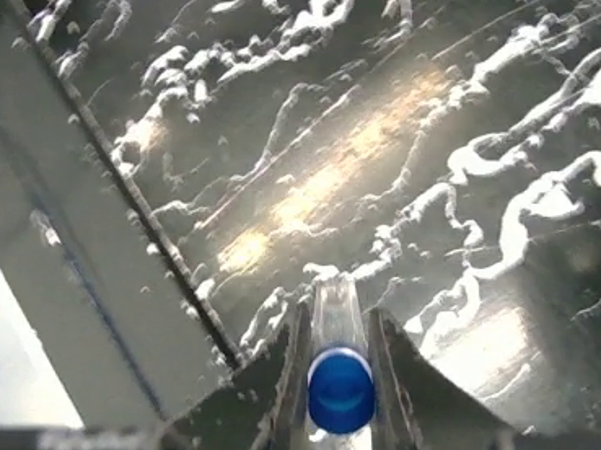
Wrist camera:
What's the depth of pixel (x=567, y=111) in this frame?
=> 31.2 centimetres.
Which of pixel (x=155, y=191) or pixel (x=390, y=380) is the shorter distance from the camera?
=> Going with pixel (x=390, y=380).
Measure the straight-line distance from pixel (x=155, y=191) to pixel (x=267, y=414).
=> Roughly 35.3 centimetres in a straight line.
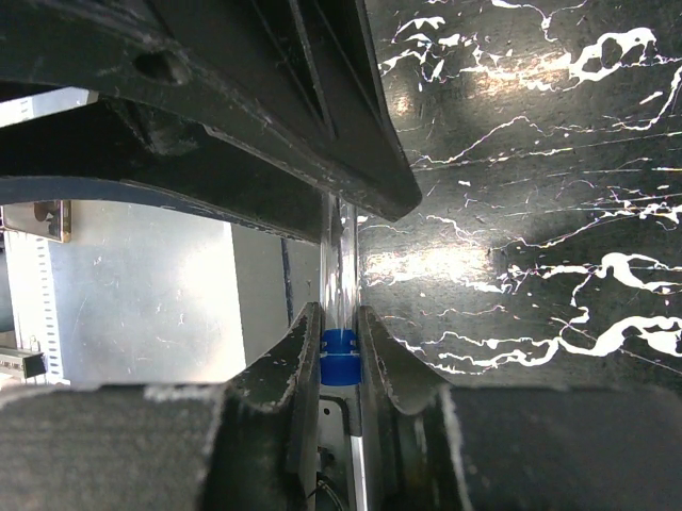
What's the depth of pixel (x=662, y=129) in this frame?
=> 23.6 centimetres.
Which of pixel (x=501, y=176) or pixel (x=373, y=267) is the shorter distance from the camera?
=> Going with pixel (x=501, y=176).
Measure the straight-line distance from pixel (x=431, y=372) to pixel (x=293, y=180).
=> Roughly 8.7 centimetres in a straight line.
